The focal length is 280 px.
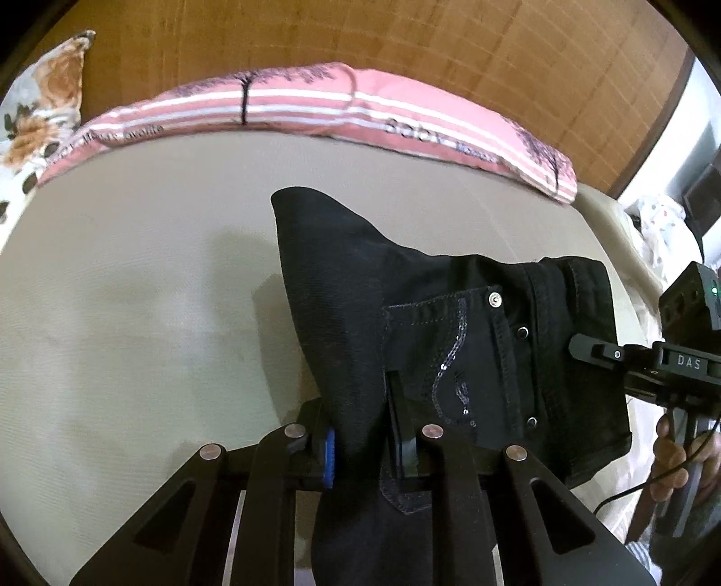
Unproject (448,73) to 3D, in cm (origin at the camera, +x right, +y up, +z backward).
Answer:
(17.1, 45.7, -38.5)

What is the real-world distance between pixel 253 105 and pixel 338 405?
1.190 feet

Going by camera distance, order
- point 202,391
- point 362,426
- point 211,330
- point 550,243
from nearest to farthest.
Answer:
point 362,426, point 202,391, point 211,330, point 550,243

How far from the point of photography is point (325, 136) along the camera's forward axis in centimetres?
33.7

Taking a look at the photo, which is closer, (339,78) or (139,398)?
(139,398)

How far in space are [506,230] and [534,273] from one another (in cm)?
21.9

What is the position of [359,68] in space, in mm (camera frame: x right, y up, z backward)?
(-4, 437, -375)

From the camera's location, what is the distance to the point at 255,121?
11.44 inches

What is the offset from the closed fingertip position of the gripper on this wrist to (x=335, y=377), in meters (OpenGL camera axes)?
(-0.011, 0.004, 0.016)

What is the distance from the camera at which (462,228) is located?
0.315 meters

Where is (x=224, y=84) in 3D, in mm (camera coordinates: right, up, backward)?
(-184, 296, -249)

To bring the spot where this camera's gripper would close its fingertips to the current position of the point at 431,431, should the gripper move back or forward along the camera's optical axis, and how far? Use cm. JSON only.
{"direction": "back", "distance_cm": 5.0}

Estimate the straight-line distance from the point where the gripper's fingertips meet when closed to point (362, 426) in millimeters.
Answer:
28

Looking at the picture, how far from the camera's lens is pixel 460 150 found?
0.363 metres

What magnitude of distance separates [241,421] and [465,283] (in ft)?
0.560

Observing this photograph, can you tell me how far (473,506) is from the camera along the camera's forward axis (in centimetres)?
4.9

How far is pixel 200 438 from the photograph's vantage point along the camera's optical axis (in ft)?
0.473

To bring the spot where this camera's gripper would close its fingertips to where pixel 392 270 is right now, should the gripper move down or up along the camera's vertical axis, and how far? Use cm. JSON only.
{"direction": "up", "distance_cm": 5.4}

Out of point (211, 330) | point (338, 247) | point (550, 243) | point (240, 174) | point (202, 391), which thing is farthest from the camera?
point (550, 243)

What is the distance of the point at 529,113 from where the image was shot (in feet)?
1.456

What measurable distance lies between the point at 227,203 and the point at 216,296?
4.20 inches

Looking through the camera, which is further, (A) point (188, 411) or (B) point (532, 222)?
(B) point (532, 222)

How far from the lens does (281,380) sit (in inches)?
7.05

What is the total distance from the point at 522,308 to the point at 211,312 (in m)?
0.222

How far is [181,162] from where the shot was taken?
0.829 feet

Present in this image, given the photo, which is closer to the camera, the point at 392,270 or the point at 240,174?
the point at 392,270

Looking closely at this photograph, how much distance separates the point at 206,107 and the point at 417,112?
0.290m
